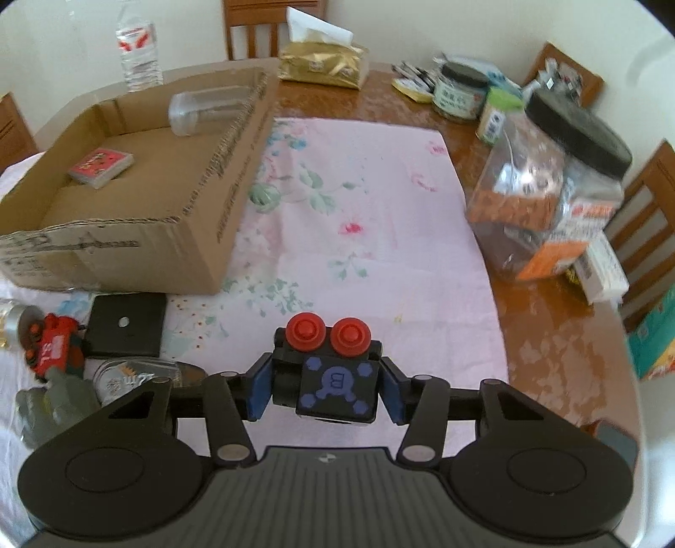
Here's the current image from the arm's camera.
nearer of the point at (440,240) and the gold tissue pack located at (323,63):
the point at (440,240)
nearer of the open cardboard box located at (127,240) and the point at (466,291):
the open cardboard box located at (127,240)
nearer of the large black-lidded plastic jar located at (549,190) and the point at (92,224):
the point at (92,224)
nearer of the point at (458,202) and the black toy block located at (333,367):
the black toy block located at (333,367)
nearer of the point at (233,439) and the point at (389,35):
the point at (233,439)
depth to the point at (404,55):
98.1 cm
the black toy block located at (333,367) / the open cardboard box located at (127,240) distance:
13.9 cm
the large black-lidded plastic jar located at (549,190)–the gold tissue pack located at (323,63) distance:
38.1 cm
